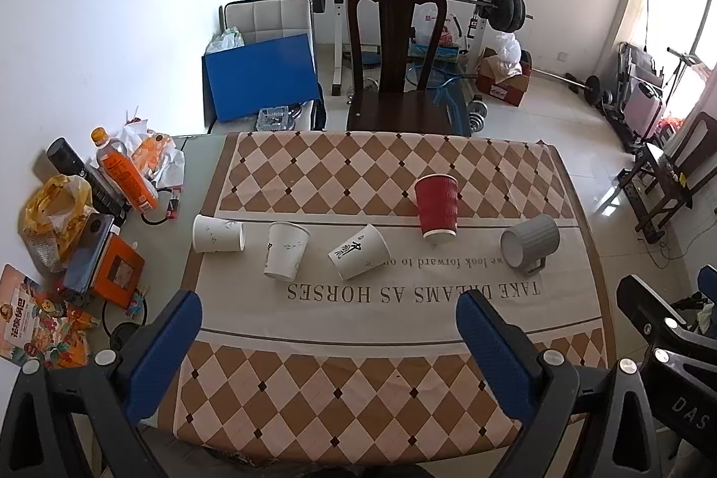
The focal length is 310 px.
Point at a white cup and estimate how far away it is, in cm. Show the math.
Position in the image: (365, 251)
Endpoints: (336, 268), (383, 239)
Size in the image = sqrt((383 - 336)**2 + (268 - 239)**2) = 55 px
Real size ~ 9.0 cm
Depth = focal length * real size / size in the image = 310 * 9.0 / 55 = 50.7 cm
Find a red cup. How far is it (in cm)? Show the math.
Position in the image: (435, 192)
Endpoints: (434, 174), (444, 242)
Size in the image = sqrt((444 - 434)**2 + (242 - 174)**2) = 69 px
Real size ~ 12.6 cm
Depth = focal length * real size / size in the image = 310 * 12.6 / 69 = 56.6 cm
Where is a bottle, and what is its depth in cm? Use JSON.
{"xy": [112, 158], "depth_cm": 48.9}
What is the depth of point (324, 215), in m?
0.617
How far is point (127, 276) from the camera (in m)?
0.506
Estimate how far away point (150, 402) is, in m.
0.069
